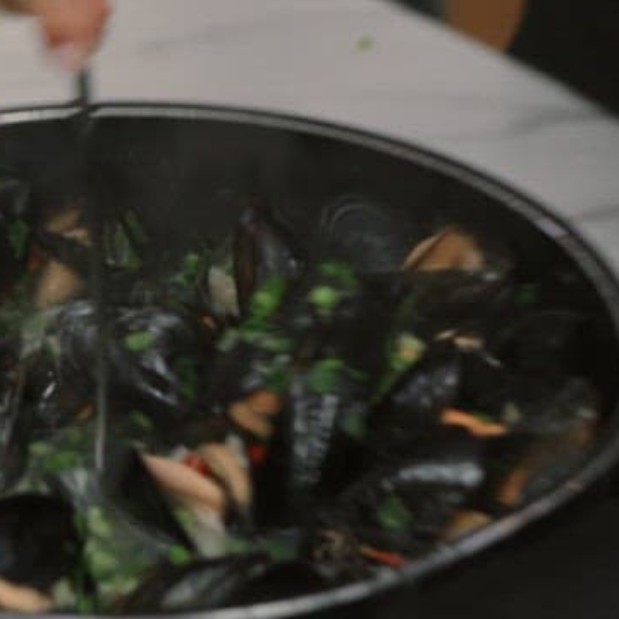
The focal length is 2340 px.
Input: From where this photo was taken, how far away is the open mussel shell at (6,556)? In millimetres, please. Reply in plain English.
Output: Around 742 millimetres.
Input: Quick question, how long is the cooked mussel at (222,583)? In millimetres, please. Reply in plain English.
Output: Roughly 63 millimetres.
Input: What's the z-distance of the cooked mussel at (222,583) from the camera? In millimetres, please. Reply in plain English.
Output: Depth: 731 millimetres.
